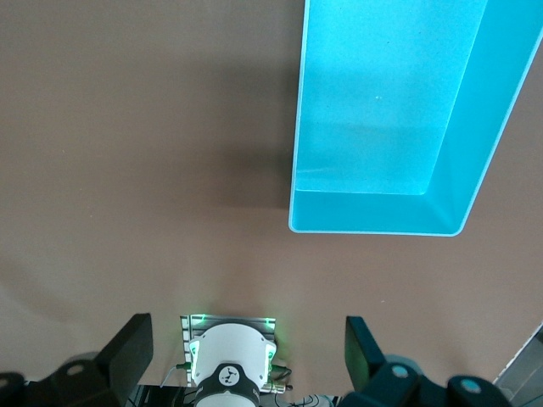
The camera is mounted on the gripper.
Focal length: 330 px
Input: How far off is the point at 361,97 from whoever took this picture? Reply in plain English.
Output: 45.2 cm or so.
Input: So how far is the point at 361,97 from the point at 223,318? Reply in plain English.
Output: The distance is about 49.9 cm.
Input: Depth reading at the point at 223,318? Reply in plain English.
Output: Approximately 67.8 cm.
